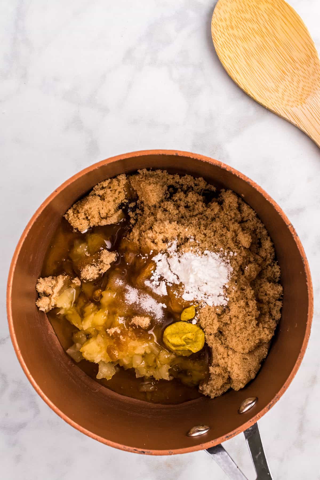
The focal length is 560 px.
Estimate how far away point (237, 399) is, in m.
0.350
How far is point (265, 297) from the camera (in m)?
0.356
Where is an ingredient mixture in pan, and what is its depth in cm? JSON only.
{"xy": [163, 287], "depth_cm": 35.9}
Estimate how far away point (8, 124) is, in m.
0.403
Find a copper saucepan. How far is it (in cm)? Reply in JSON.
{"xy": [139, 414], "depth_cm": 36.2}
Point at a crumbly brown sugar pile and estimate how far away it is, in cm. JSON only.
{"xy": [199, 231], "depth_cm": 35.6}
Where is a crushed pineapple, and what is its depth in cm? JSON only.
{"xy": [121, 342], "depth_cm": 35.2}
